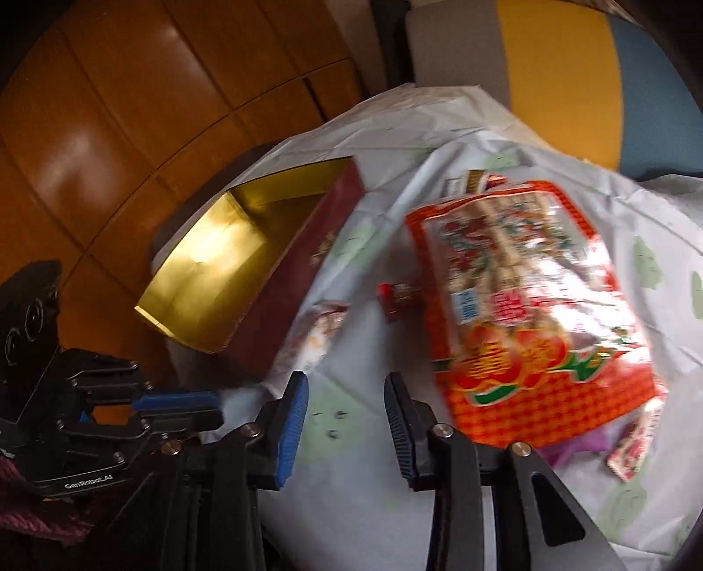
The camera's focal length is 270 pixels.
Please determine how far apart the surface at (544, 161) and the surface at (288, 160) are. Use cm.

Roughly 50.5 centimetres

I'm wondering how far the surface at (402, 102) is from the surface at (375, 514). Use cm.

Roughly 81.2 centimetres

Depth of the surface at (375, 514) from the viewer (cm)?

Roughly 13.0 centimetres

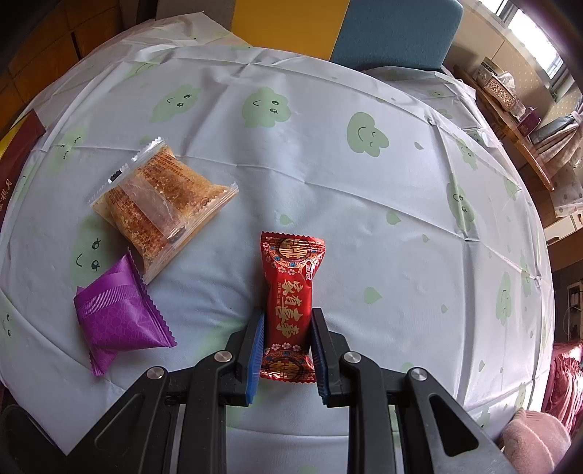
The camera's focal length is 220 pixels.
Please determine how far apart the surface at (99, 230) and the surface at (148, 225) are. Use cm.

Roughly 5.9 centimetres

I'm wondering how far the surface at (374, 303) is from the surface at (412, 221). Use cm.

Roughly 7.8 centimetres

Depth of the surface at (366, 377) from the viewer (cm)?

Roughly 6.3 centimetres

